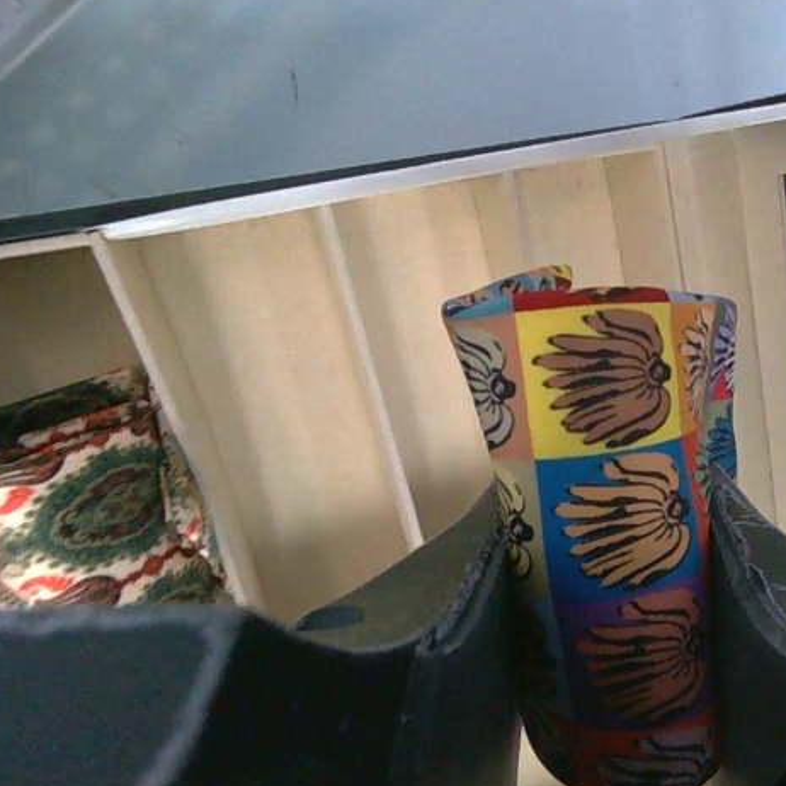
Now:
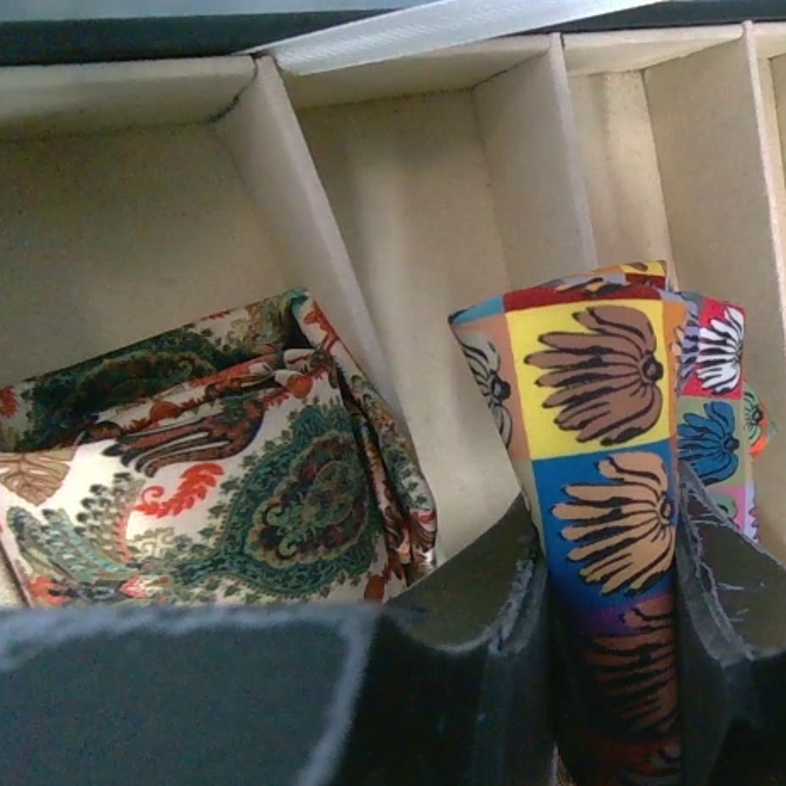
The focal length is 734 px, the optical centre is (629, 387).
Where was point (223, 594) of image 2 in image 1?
[35, 562]
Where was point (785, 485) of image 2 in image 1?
hidden
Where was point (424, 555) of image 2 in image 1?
[202, 543]
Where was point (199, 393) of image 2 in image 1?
[81, 426]
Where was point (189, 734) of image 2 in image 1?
on the gripper
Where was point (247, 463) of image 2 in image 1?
[51, 487]
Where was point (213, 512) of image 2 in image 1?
[27, 515]
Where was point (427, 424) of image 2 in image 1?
[280, 443]
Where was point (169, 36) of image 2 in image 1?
[28, 228]
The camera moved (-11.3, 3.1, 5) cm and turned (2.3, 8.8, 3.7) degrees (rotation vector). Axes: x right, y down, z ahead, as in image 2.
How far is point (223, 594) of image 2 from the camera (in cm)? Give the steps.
In image 1: (35, 562)
Lens distortion: too large to triangulate
Depth by eye ≈ 10.4 cm
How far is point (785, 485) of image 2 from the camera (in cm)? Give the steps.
In image 1: hidden, so can't triangulate
Depth by eye ≈ 23.3 cm
